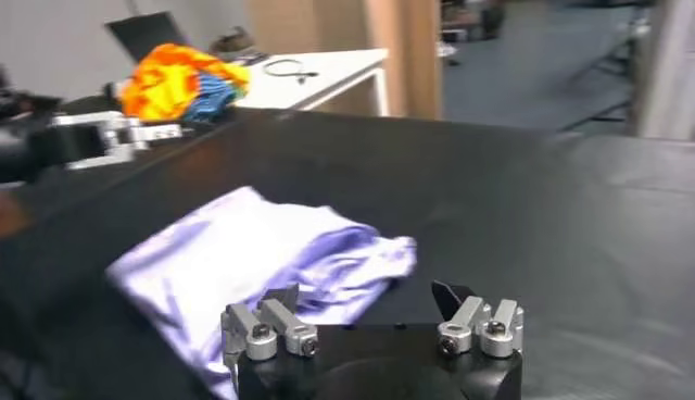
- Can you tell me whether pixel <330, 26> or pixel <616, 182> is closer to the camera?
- pixel <616, 182>
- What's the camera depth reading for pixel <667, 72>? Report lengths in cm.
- 93.4 cm
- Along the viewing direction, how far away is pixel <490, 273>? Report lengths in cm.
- 32.6 cm
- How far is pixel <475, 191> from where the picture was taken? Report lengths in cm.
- 43.7 cm
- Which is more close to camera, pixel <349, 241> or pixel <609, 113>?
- pixel <349, 241>
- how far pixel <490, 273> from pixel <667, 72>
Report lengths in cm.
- 102.0 cm
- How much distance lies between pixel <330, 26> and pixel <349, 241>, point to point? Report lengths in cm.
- 216.8 cm
